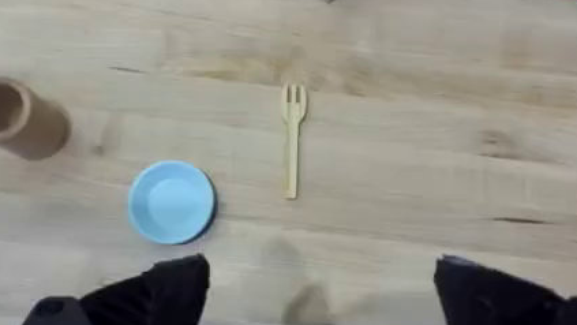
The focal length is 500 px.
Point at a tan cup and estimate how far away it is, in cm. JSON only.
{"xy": [21, 122], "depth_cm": 42.1}
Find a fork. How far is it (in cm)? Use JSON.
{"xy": [293, 103], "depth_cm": 47.7}
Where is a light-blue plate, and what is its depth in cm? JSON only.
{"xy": [172, 195], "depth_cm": 46.4}
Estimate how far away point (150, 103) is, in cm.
48.3
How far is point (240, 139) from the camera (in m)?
0.477
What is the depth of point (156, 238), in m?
0.452
